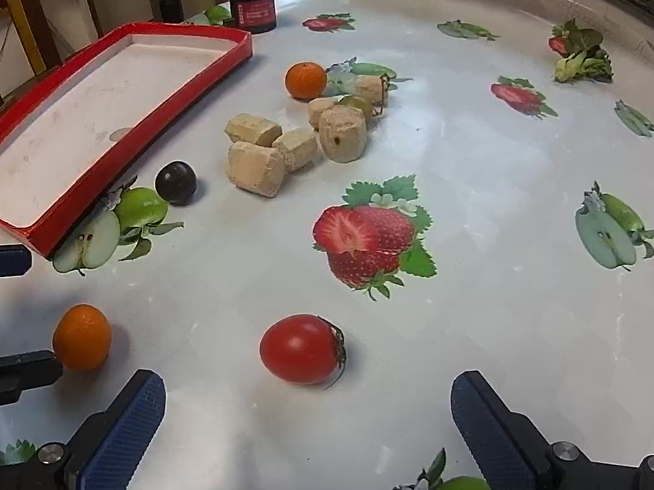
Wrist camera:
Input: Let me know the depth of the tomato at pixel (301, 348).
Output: 15.4 centimetres
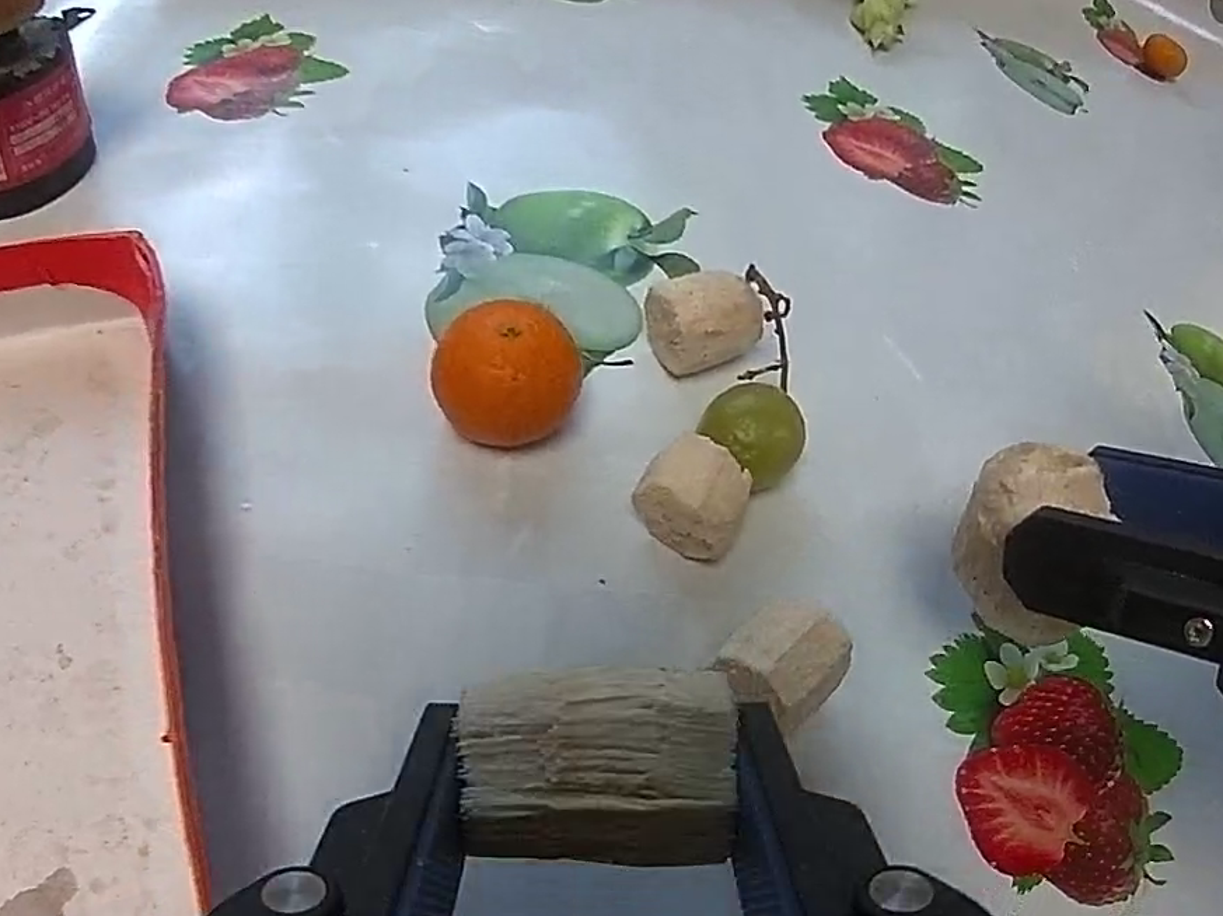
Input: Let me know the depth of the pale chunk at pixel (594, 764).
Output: 11.0 centimetres
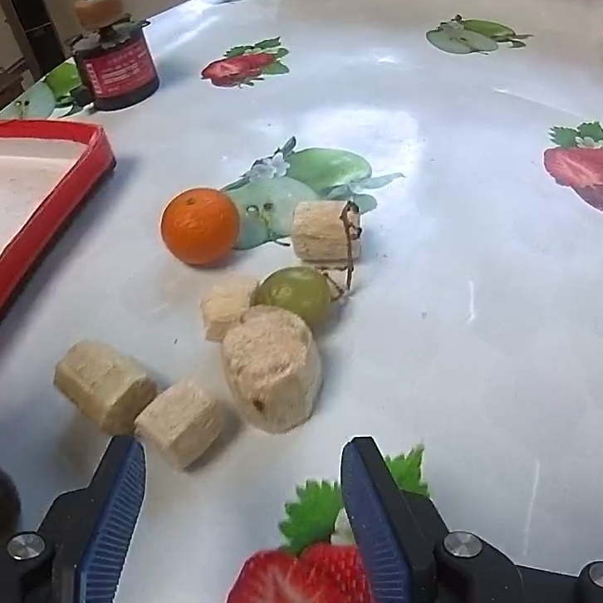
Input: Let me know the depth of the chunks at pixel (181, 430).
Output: 16.3 centimetres
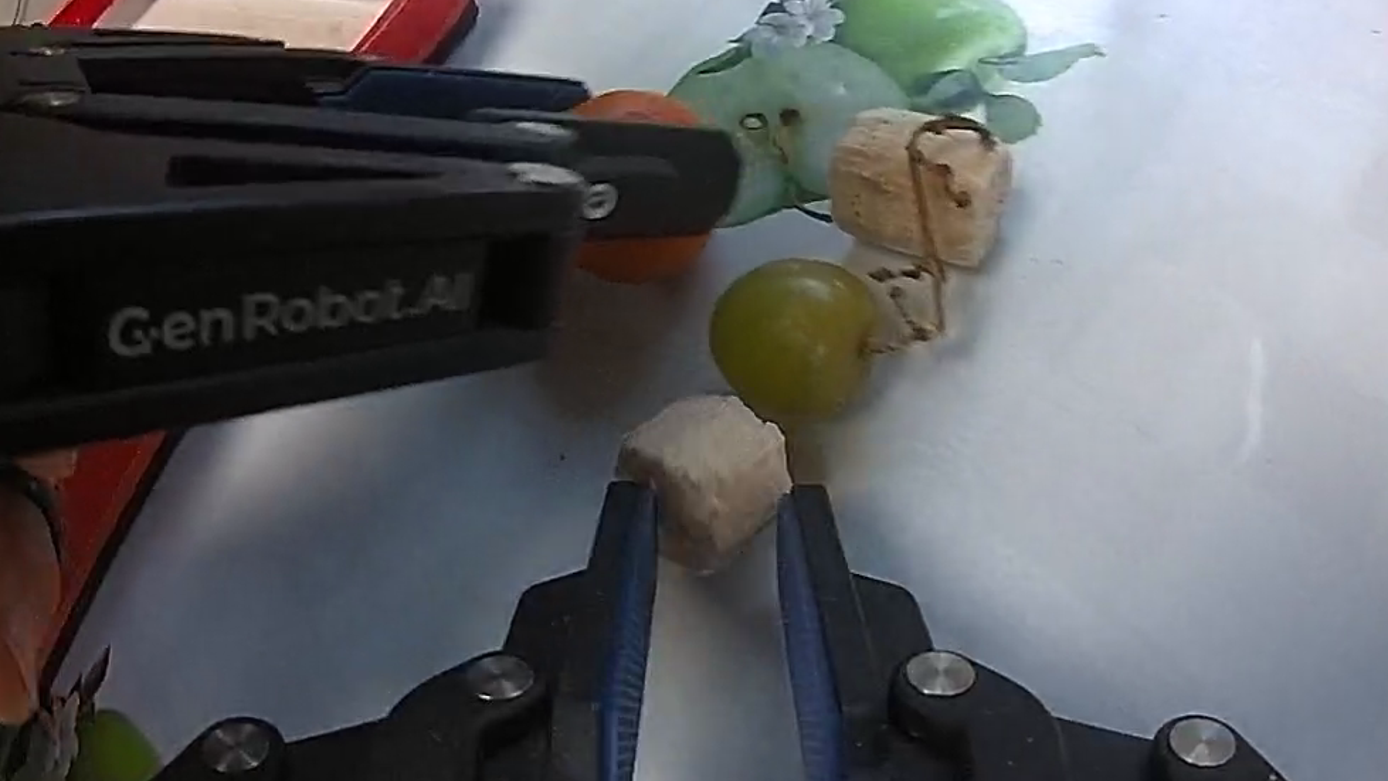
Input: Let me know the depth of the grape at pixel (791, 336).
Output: 13.4 centimetres
